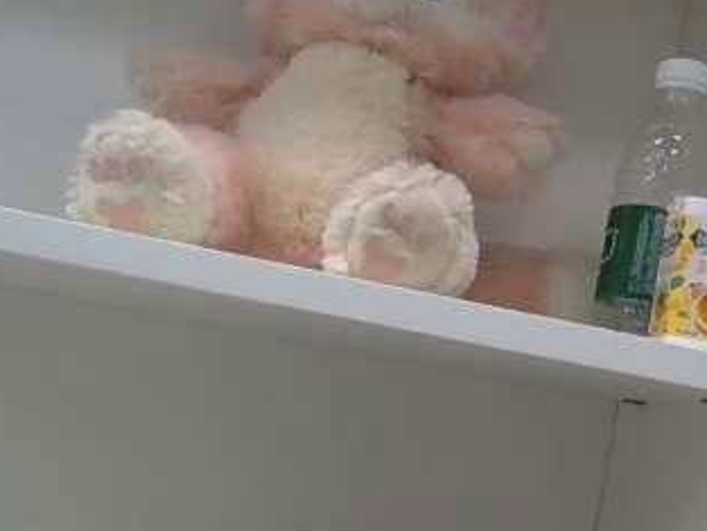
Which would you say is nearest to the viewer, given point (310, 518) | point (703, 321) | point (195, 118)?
point (703, 321)

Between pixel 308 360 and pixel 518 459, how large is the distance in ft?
0.526

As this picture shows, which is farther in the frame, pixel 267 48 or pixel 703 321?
pixel 267 48

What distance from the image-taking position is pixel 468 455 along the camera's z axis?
0.599 meters

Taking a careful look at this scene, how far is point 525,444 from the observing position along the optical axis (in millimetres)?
600

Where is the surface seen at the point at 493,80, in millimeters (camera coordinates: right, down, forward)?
(87, -112, 545)

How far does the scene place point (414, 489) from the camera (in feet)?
1.954

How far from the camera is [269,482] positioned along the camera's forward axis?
1.955 ft

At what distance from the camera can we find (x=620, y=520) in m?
0.544

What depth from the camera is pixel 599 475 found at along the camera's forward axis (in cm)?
59.8

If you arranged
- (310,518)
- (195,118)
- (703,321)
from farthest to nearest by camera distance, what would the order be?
1. (310,518)
2. (195,118)
3. (703,321)

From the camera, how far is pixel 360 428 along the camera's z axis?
60.1 cm

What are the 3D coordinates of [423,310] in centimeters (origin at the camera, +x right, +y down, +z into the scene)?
(3.0, 1.9, 37.6)

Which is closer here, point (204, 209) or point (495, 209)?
point (204, 209)

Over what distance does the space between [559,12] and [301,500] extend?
0.392m

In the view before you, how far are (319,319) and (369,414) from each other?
21.6 cm

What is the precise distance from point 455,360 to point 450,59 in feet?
0.582

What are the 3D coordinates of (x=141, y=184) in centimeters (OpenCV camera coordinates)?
(-9.4, -3.5, 42.2)

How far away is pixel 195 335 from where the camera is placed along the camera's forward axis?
0.610m

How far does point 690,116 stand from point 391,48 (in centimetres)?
17.6

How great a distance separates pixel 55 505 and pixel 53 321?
119 mm

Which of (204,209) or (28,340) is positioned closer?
(204,209)

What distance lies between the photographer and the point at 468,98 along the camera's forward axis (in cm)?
53.8
